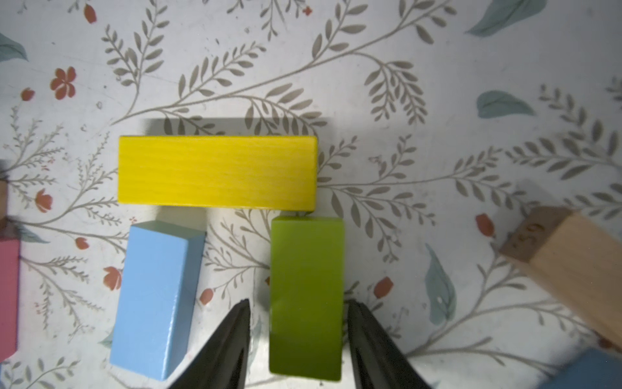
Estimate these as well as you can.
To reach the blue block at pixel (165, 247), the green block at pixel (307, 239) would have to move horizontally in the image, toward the left.
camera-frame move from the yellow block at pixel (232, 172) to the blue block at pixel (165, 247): 3.0 cm left, 3.0 cm down and 0.3 cm forward
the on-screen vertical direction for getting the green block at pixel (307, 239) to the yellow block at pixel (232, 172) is up
